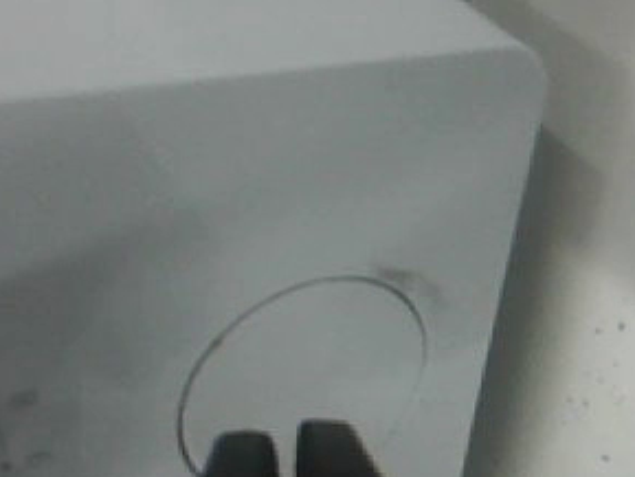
<question>please estimate depth for the surface at <466, 278>
Give it in metres. Answer in JSON.</question>
<answer>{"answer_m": 0.139}</answer>
<question>Roughly how far is the surface at <115, 141> from the surface at <572, 236> in the actual scene, in metres? Answer in JSON.</question>
<answer>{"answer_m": 0.074}</answer>
<question>From the camera, how far is the surface at <462, 20>, in metres? Answer in JSON.</question>
<answer>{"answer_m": 0.139}</answer>
<question>How far into the scene is the surface at <572, 236>, counting from the camera, in metres? Answer in JSON.</question>
<answer>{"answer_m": 0.157}</answer>
